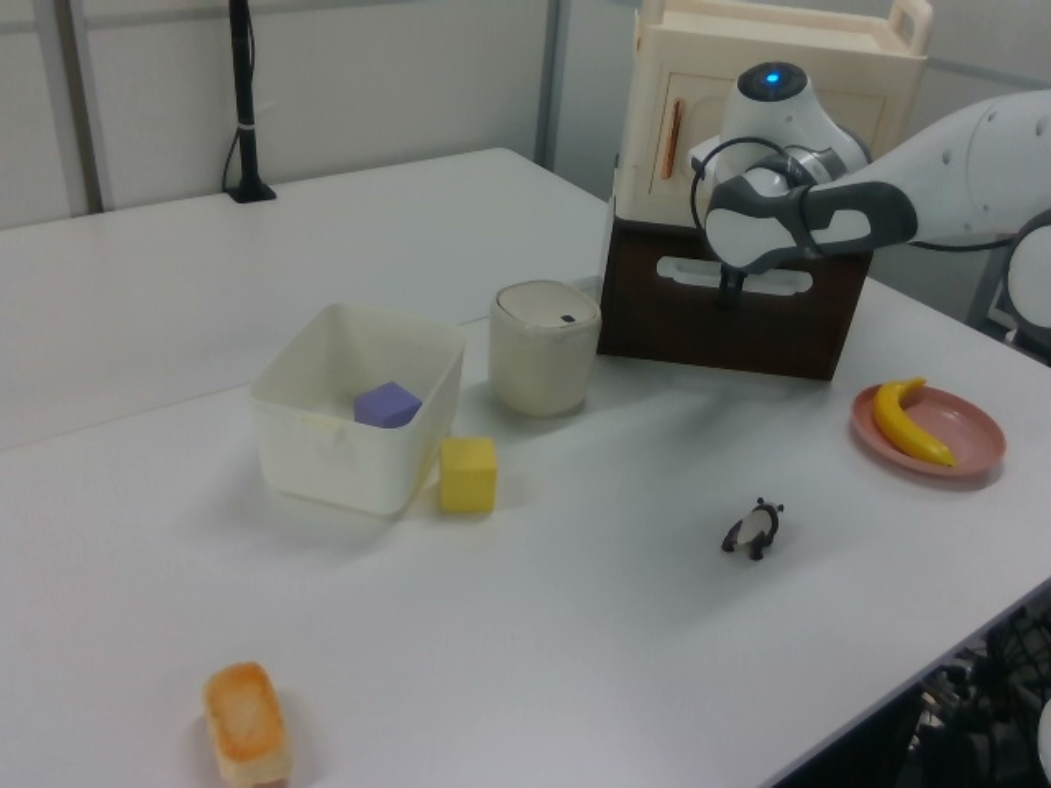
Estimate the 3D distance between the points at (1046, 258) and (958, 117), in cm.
20.4
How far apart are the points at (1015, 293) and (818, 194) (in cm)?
24.3
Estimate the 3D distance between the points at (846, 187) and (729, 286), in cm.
35.2
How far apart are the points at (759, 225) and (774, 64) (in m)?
0.19
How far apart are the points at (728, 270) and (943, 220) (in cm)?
44.0
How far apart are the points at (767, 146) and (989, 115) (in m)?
0.29
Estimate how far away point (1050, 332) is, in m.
0.67
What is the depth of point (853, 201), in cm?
85.5
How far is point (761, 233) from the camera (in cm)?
96.1
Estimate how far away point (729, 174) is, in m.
1.10
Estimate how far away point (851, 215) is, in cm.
86.2
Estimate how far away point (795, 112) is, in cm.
99.5
